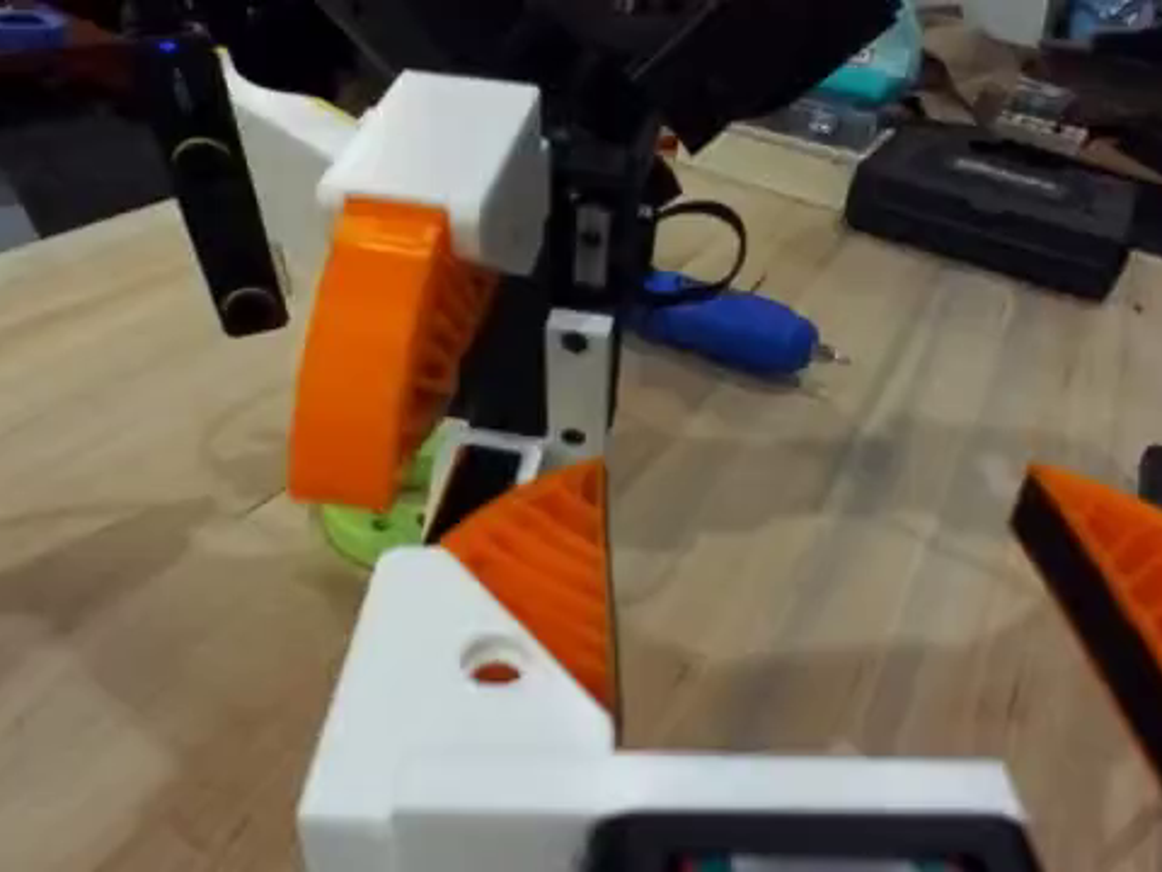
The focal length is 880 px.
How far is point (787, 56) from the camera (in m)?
0.28
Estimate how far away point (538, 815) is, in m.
0.09
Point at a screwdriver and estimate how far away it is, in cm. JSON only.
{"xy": [737, 328], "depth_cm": 55.1}
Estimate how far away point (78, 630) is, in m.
0.34
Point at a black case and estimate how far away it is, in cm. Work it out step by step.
Position in the image: (967, 194)
Edge pixels: (862, 162), (1129, 243)
Apparent size = √((1129 − 862)² + (243 − 162)²) = 279 px
Physical size ≈ 22.8 cm
Depth = focal length × physical size ÷ apparent size = 880 × 22.8 ÷ 279 = 71.9 cm
